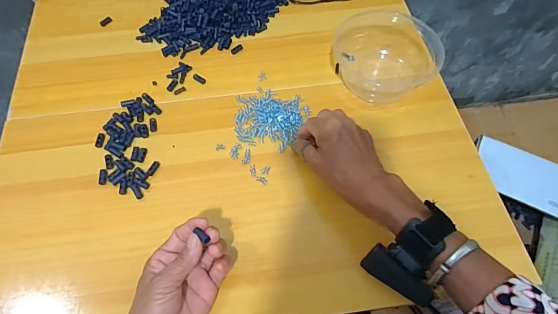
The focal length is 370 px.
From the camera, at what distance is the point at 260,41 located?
560mm

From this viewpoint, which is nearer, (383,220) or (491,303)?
(491,303)

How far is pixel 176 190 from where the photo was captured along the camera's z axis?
1.439 feet

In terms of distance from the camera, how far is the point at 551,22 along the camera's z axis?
0.93 meters

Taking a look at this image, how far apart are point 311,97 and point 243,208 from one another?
0.603ft

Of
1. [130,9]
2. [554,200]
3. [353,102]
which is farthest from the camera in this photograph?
[554,200]

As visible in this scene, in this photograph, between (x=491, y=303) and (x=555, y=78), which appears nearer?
(x=491, y=303)

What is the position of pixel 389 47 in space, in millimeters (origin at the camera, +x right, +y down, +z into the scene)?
(154, -153, 533)

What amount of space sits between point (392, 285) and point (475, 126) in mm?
878

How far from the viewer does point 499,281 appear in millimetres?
301

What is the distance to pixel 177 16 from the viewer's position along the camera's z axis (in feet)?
1.88

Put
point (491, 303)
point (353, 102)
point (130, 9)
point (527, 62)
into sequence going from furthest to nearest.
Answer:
point (527, 62), point (130, 9), point (353, 102), point (491, 303)

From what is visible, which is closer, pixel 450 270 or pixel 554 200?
pixel 450 270

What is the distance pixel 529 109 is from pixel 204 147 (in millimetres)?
1121

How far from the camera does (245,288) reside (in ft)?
1.24

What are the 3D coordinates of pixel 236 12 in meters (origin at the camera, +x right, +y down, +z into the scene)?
(-0.067, -0.221, 0.571)

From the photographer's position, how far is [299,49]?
554 mm

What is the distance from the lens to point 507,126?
1.12 meters

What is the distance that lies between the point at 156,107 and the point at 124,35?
0.16 metres

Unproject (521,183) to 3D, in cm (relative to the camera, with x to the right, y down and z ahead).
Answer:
(52.8, 5.8, 83.2)

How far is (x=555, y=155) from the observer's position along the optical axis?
109.7cm

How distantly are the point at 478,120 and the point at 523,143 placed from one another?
0.14 m

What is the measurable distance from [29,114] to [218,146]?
25.8 cm
